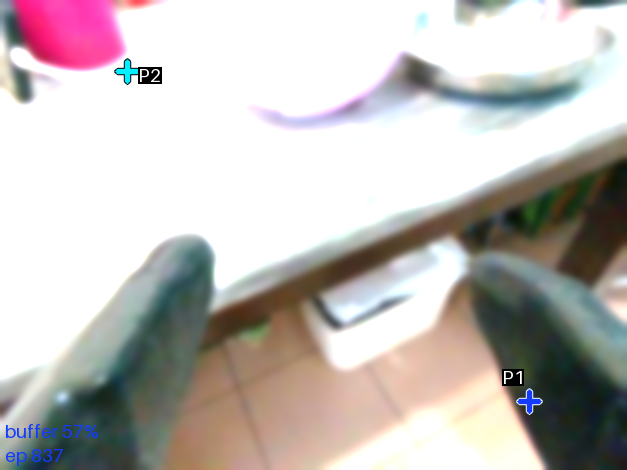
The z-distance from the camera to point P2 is 36.1 centimeters.
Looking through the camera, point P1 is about 7.6 centimeters away.
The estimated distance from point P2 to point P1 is 39.9 centimeters.
